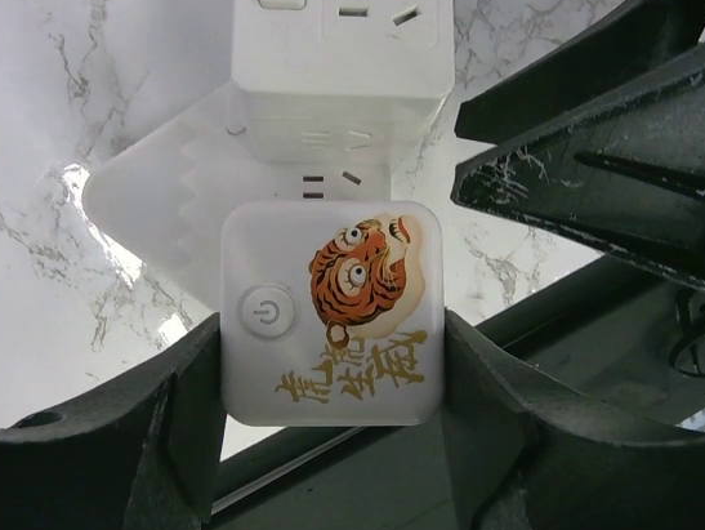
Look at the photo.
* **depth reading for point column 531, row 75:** 19.8 centimetres.
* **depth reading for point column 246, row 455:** 28.3 centimetres.
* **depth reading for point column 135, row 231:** 21.4 centimetres.
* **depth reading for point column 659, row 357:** 34.2 centimetres.
